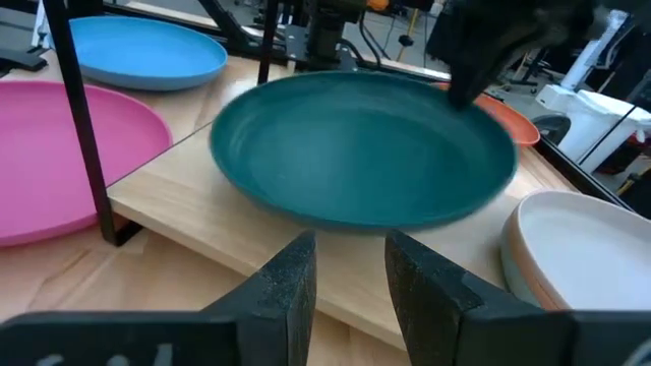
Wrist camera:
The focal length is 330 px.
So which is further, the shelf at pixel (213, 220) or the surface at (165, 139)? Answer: The surface at (165, 139)
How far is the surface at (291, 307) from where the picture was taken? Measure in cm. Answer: 6.2 cm
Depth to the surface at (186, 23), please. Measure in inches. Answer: 21.3 in
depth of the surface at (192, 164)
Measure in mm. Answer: 237 mm
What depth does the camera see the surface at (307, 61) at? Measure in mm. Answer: 533 mm
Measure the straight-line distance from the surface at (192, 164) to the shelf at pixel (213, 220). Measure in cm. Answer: 5.7 cm
